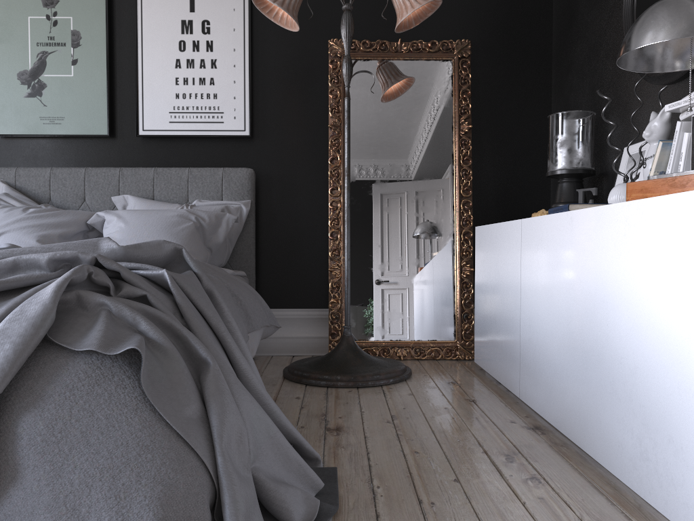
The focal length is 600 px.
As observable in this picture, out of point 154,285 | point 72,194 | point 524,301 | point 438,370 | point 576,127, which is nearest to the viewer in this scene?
point 154,285

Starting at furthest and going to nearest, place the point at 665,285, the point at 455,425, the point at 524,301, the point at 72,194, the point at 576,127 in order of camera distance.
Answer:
1. the point at 72,194
2. the point at 576,127
3. the point at 524,301
4. the point at 455,425
5. the point at 665,285

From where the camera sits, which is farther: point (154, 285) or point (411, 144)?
point (411, 144)

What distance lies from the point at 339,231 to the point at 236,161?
2.91ft

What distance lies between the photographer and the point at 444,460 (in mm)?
2118

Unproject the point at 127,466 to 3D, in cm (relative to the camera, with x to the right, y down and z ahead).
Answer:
(-49, 43, 134)

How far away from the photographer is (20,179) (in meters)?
4.02

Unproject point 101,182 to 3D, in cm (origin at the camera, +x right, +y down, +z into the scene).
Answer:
(-164, -60, 402)

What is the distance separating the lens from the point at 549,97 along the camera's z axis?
166 inches

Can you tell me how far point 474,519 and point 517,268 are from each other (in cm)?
146

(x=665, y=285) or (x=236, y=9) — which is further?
(x=236, y=9)

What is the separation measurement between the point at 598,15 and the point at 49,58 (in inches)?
139

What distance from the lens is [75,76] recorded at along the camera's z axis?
4.11 metres

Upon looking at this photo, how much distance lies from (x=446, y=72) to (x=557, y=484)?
304 cm

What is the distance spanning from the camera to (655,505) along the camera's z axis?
1.62 m

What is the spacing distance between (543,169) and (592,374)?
253 centimetres

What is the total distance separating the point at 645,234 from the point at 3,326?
169 centimetres

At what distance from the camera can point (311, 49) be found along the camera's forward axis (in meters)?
4.18

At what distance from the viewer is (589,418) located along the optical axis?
2.04 metres

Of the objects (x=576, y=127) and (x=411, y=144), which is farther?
(x=411, y=144)

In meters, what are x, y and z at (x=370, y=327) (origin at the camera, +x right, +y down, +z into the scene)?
(0.16, 0.37, 4.06)

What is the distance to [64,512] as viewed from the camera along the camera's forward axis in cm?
128

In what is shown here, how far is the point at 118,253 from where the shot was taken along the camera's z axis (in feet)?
6.28
